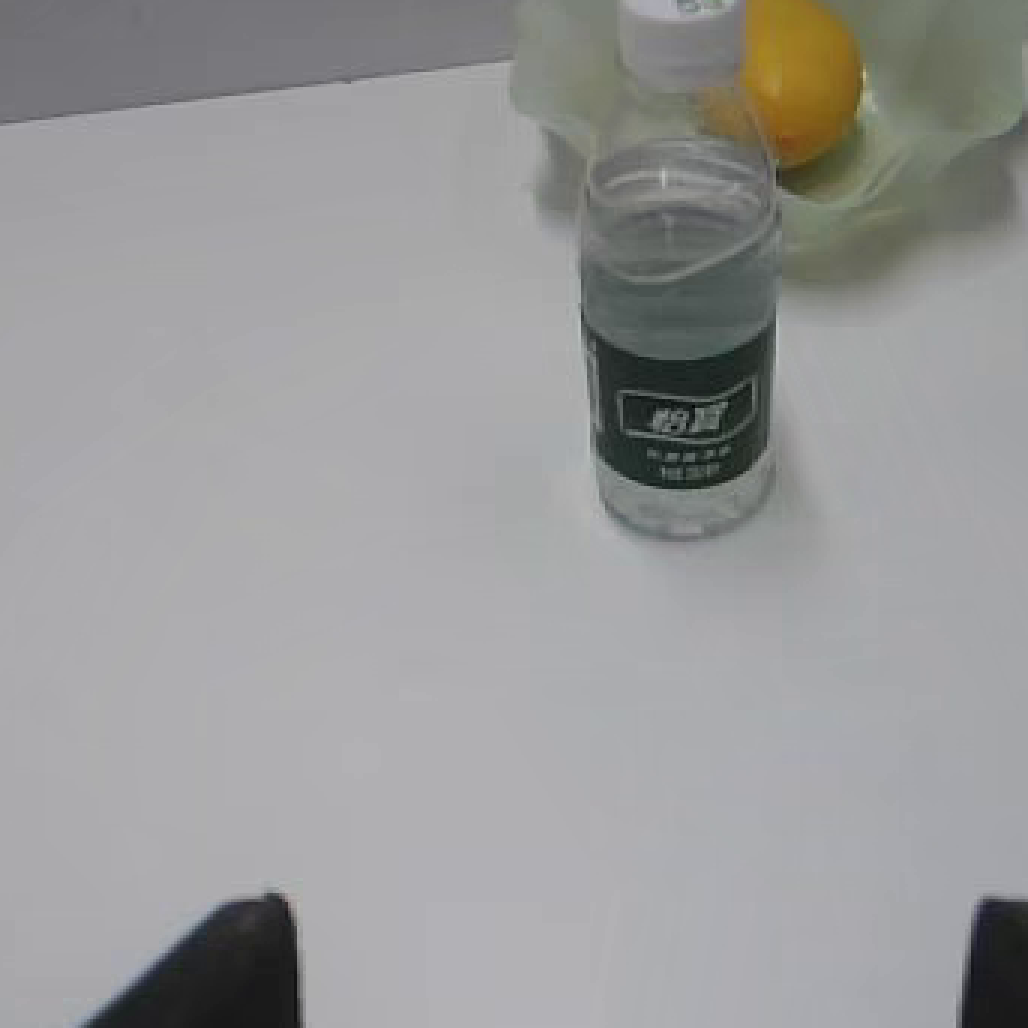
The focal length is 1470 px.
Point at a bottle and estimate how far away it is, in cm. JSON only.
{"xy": [681, 244], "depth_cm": 40.4}
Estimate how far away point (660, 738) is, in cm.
42.8
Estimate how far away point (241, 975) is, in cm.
10.3
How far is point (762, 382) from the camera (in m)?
0.44
